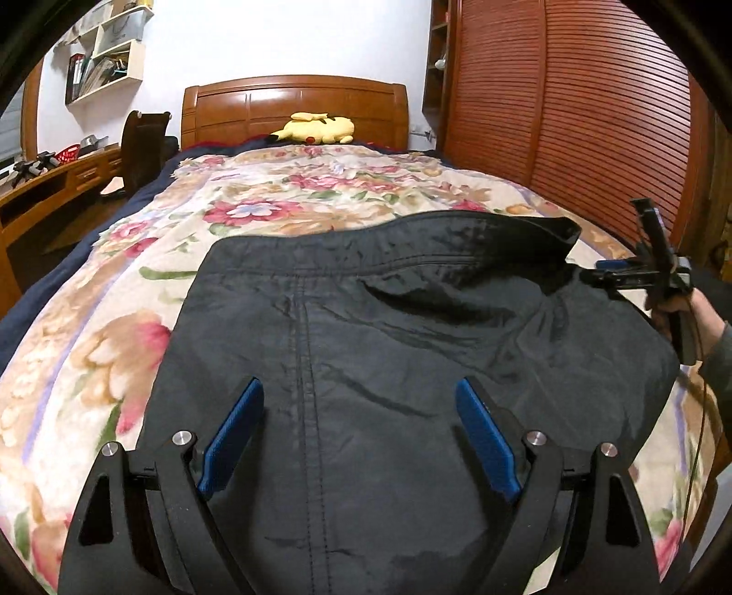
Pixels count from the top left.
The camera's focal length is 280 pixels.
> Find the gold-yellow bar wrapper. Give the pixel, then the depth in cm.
I can't tell, because I don't see any gold-yellow bar wrapper.
> Which has the larger distance to the camera, the spot at (481,234) or the floral bedspread at (275,202)?
the floral bedspread at (275,202)
> Is the spot at (389,338) nearer to the point the photo was taken from than the spot at (388,460)? True or false?
false
> What distance is the large black garment at (389,343) from the camera at? A rough figure will do.
17 cm
> Report the depth value at the wooden headboard. A rough figure will do.
129 cm
> Measure the straight-line distance from the yellow plush toy at (316,128) to the spot at (242,137). A rough figure will do.
44 cm
> Can you tell if the spot at (539,448) is more than 14 cm away from the camera? True or false?
false
